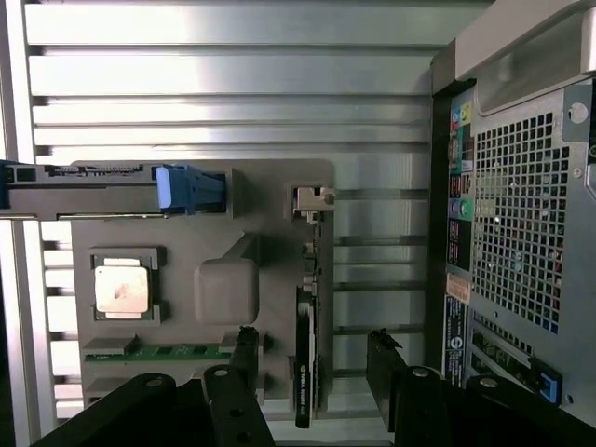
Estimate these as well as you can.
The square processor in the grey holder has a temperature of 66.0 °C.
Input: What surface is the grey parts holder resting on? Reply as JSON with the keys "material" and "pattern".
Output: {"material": "metal", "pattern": "parallel slats or grooves"}
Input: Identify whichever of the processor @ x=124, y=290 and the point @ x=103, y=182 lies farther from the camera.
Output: the processor
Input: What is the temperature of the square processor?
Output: The square processor's temperature is 66.0 °C.
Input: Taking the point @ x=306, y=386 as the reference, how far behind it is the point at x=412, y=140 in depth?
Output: 6.6cm
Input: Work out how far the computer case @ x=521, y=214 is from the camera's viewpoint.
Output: 20.9cm
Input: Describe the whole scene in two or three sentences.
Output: A grey fixture with shaped holders sits on a slatted metal surface, holding a square processor, a green memory stick and other parts. A metal computer case with a perforated panel and coloured ports stands on the right. Black gripper fingers reach in from the bottom edge.
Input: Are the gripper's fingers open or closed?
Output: Open
